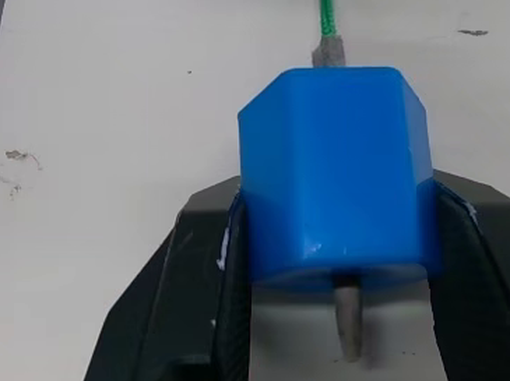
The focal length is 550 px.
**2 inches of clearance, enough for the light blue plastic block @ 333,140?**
Yep

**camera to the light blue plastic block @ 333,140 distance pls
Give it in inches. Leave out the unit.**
3.1

